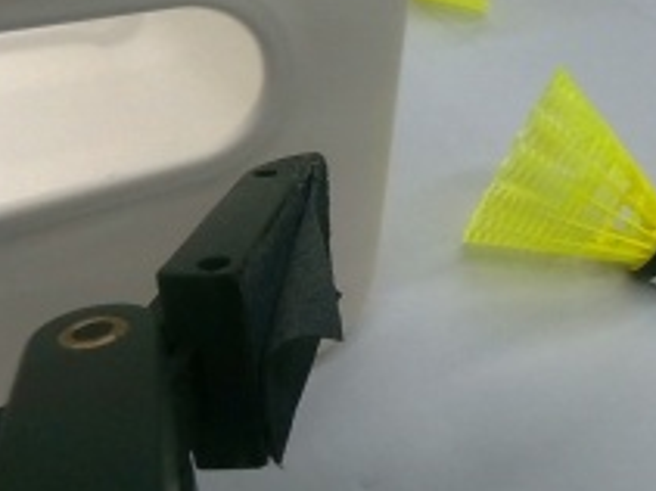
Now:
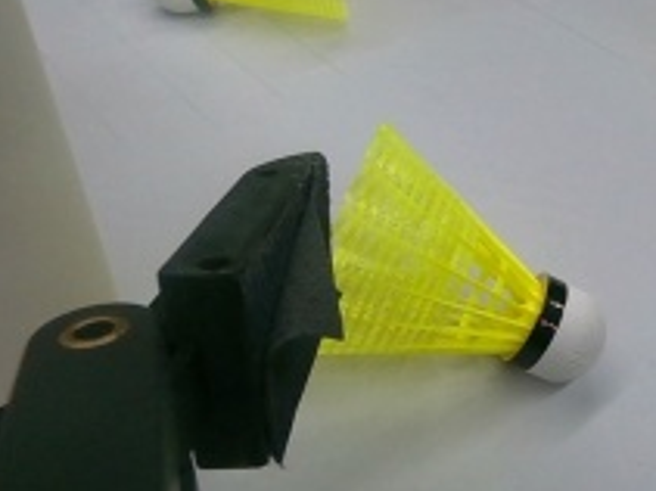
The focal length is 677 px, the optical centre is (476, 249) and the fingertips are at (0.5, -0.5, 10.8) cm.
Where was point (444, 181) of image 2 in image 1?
[601, 122]
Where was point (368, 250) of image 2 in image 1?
[525, 181]
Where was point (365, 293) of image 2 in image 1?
[518, 213]
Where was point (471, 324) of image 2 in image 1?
[605, 242]
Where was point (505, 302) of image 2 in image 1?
[634, 228]
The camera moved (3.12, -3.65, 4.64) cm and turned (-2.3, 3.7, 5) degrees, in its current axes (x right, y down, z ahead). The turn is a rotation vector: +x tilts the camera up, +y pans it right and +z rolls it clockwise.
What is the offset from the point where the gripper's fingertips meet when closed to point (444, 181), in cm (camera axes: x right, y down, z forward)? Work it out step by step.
Same point in image 1: (601, 122)
Lens distortion: small
Corrected for the turn = (601, 122) rotated by (2.3, -3.7, -5) degrees = (545, 86)
Parallax in x = 545 - 444 = 101 px
Pixels from centre = 545 - 476 = 69 px
Depth = (focal length * move right - pixels from centre * move ahead) / parallax = (677 * 3.12 - 69 * 4.64) / 101 = (2112.24 - 320.16) / 101 = 1792.08 / 101 = 17.7 cm
Right of the camera = (x - centre x) * depth / focal length = (444 - 476) * 17.7 / 677 = -0.8 cm
Down from the camera = (y - centre y) * depth / focal length = (181 - 249) * 17.7 / 677 = -1.8 cm
Offset = (right, down, depth) - fingertips = (-0.8, -1.8, 17.7) - (0.5, -0.5, 10.8) = (-1.3, -1.3, 6.9) cm
Would closing now pinch that exact spot? no
